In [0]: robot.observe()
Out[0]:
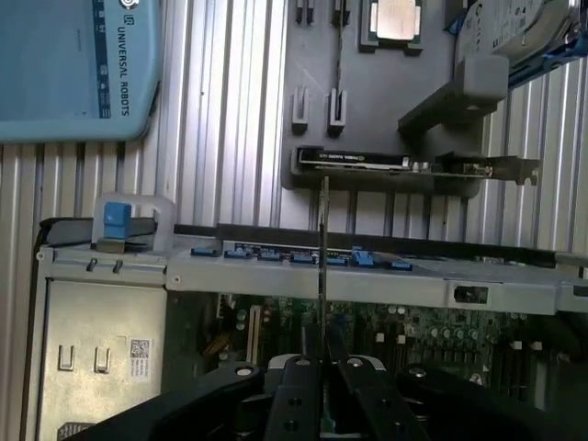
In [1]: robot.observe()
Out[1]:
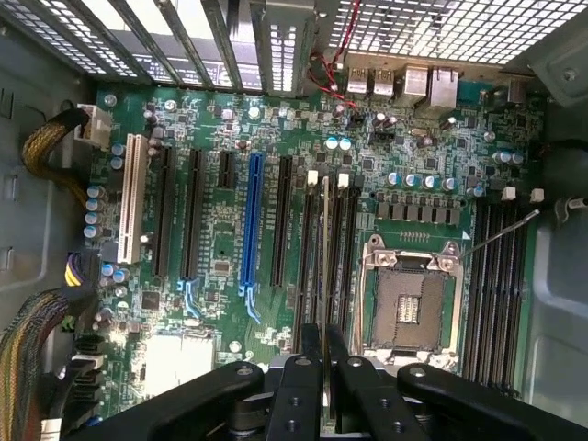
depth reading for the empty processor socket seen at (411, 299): 26 cm.
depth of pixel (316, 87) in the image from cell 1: 26 cm.
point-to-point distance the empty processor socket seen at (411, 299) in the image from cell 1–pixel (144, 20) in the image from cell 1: 23 cm.
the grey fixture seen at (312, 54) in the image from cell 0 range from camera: 36 cm.
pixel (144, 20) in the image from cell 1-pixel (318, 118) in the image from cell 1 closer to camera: Pixel (144, 20) in the image from cell 1.
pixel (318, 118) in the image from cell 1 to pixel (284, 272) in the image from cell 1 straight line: 11 cm.
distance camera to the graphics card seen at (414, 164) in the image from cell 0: 30 cm.
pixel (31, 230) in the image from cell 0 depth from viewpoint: 36 cm.
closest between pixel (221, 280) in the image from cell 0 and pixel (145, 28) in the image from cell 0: Pixel (221, 280) in the image from cell 0.
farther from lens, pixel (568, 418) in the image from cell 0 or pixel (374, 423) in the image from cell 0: Pixel (568, 418) in the image from cell 0.
